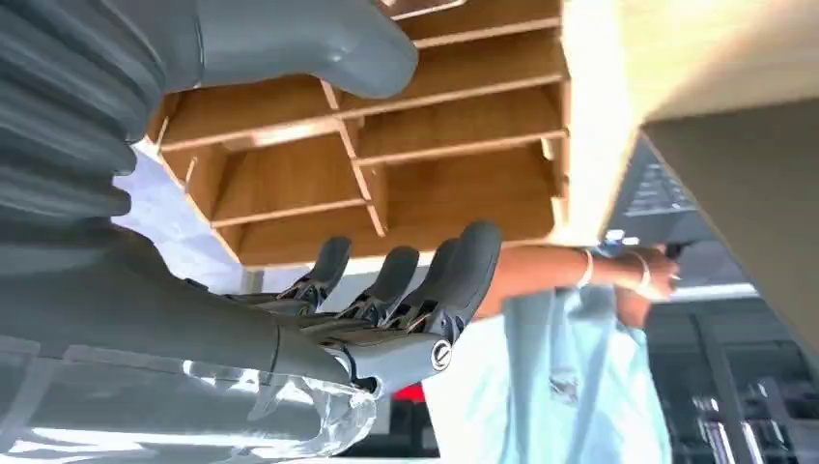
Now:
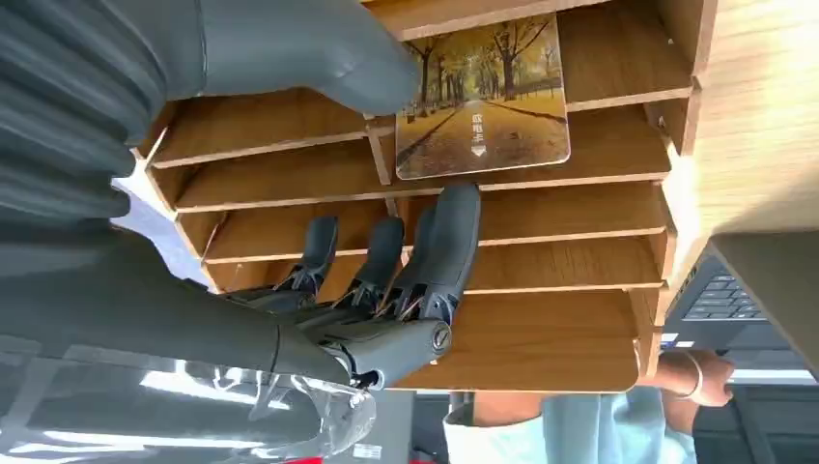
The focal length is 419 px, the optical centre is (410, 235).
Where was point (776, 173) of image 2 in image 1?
[694, 51]
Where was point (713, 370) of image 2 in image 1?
[658, 267]
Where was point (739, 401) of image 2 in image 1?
[699, 317]
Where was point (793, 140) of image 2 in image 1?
[705, 14]
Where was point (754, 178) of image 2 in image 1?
[675, 57]
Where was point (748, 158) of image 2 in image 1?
[667, 35]
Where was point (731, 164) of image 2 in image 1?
[652, 43]
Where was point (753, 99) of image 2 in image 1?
out of view
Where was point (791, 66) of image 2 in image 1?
out of view
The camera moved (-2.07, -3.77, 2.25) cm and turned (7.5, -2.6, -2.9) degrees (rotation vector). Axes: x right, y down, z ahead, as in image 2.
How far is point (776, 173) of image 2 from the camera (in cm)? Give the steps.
Same point in image 1: (694, 51)
Lens distortion: small
Without the rotation = (694, 51) rotated by (-7.5, 2.6, 2.9) degrees = (716, 123)
Shift in x = 716 − 776 = -60 px
Pixels from centre = 716 − 410 = 306 px
Depth = (focal length × move right − pixels from centre × move ahead) / shift = (419 × (-2.07) − 306 × 2.25) / (-60) = (-867.33 − 688.5) / (-60) = -1555.83 / (-60) = 25.9 cm
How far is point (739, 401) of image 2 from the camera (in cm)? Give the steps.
Same point in image 1: (699, 317)
Lens distortion: small
Without the rotation = (699, 317) rotated by (-7.5, 2.6, 2.9) degrees = (734, 396)
Shift in x = 734 − 739 = -5 px, too small to triangulate
Depth ≈ 308.4 cm
